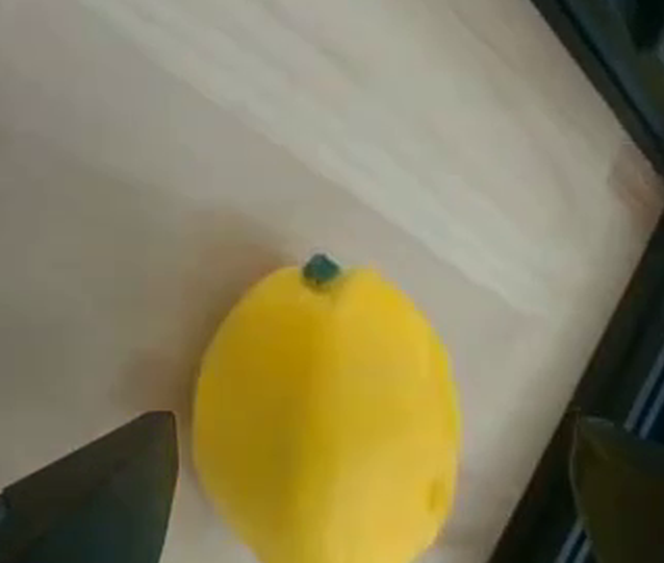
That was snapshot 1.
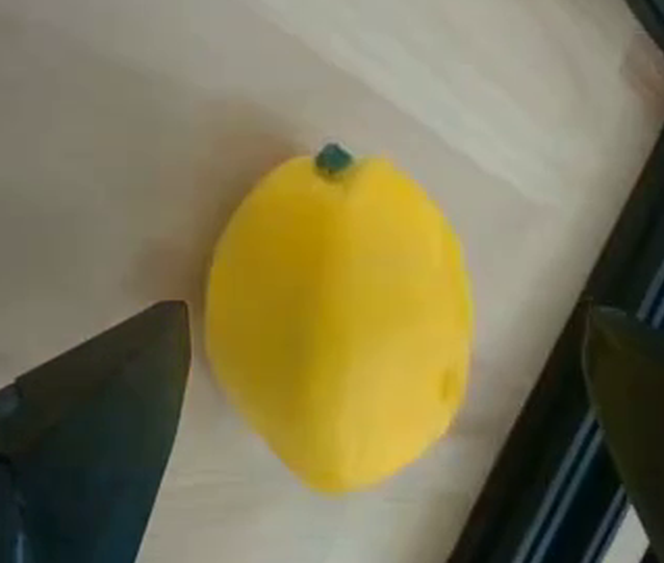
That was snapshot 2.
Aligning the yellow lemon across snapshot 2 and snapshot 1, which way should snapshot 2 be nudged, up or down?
Down.
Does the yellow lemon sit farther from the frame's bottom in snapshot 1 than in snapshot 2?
No.
